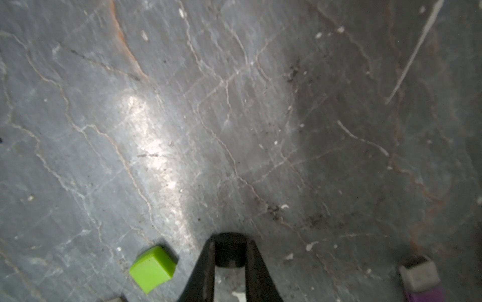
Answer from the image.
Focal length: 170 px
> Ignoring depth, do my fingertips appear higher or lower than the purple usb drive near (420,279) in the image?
higher
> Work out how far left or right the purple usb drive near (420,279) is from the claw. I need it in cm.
10.5 cm to the right
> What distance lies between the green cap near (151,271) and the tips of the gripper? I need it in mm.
45 mm
